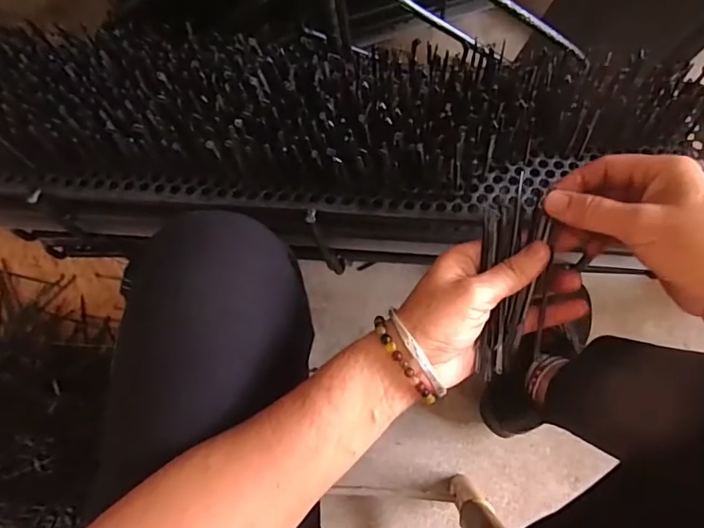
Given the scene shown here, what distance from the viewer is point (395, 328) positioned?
0.30 m

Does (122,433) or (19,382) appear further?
(19,382)

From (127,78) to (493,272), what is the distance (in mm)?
298

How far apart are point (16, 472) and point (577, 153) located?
0.76 meters

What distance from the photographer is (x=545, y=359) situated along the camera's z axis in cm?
63.6

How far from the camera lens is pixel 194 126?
370 mm

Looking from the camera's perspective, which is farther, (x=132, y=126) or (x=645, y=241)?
(x=132, y=126)

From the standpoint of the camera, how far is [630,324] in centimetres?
72.6

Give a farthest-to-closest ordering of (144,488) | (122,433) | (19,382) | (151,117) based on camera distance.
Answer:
1. (19,382)
2. (151,117)
3. (122,433)
4. (144,488)

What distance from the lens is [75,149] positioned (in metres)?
0.39

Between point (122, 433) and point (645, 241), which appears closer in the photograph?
point (645, 241)

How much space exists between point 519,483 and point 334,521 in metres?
0.27

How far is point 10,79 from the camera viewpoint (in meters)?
0.40

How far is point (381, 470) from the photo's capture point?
2.453 feet

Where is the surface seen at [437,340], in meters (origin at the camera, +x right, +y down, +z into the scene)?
(0.050, 0.044, 0.294)

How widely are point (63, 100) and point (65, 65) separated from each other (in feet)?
0.11

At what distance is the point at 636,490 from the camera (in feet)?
1.26

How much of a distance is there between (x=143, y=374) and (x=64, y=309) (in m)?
0.58

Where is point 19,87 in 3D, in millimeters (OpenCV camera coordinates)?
(-238, -128, 395)

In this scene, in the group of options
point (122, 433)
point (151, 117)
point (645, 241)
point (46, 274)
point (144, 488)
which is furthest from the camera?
point (46, 274)

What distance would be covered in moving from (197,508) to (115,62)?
1.035 feet

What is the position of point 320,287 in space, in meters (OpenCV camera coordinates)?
(-0.046, 0.035, 0.803)

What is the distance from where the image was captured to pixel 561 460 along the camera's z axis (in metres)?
0.73
